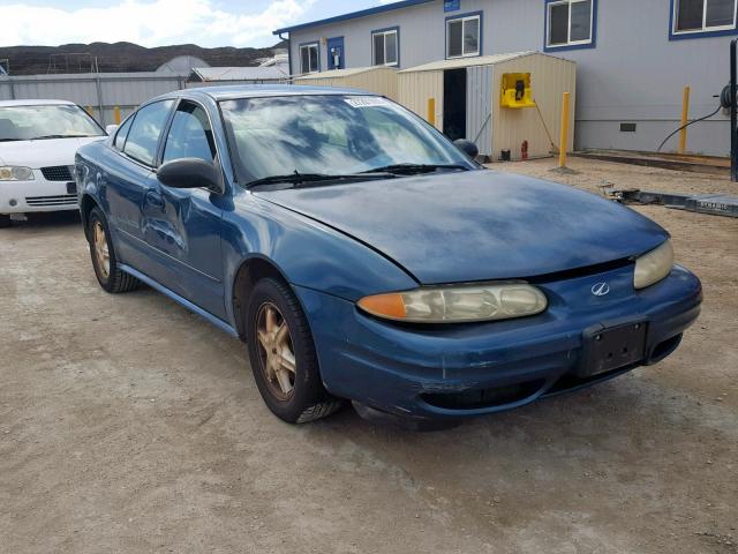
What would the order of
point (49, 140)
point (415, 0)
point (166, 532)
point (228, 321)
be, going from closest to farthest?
1. point (166, 532)
2. point (228, 321)
3. point (49, 140)
4. point (415, 0)

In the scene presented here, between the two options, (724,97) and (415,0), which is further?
(415,0)

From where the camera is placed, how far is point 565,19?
53.0 ft

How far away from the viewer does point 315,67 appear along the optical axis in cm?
2461

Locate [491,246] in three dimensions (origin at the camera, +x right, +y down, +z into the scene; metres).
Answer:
(0.47, -0.12, 2.71)

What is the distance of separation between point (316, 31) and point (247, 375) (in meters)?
22.2

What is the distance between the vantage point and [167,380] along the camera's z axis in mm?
3828

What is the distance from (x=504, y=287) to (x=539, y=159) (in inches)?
541

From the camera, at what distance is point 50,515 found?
261 centimetres

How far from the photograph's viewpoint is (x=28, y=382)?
3838mm

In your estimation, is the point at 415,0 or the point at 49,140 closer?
the point at 49,140

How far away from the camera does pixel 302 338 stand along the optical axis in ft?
9.50

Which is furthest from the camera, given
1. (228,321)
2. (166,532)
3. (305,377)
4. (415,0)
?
(415,0)

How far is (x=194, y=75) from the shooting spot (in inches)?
1110

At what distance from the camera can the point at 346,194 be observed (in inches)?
128

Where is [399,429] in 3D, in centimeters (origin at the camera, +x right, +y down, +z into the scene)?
(13, 64, 296)

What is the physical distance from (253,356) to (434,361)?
1.22 m

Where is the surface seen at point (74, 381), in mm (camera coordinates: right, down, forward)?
(-1595, 565, 3832)

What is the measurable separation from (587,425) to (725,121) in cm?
1208

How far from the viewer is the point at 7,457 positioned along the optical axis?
3.04 m

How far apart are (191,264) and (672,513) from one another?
258 cm

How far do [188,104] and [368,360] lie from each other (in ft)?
7.69
